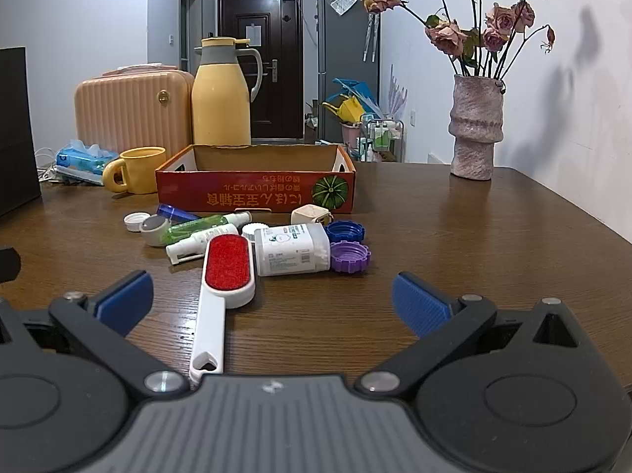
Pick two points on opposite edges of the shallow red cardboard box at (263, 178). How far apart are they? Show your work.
Actual size ≈ 32.1 cm
Edge pixels: (156, 177), (354, 179)
Size in the image = √((354 − 156)² + (179 − 177)²) = 198 px
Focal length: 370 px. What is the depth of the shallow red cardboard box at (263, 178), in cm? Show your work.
Distance = focal length × actual size / size in the image = 370 × 32.1 / 198 = 60.0 cm
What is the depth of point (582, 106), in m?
0.564
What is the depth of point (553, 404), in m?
0.040
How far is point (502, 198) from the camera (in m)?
0.649
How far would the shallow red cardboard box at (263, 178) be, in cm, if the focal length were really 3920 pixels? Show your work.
Distance = focal length × actual size / size in the image = 3920 × 32.1 / 198 = 635.5 cm
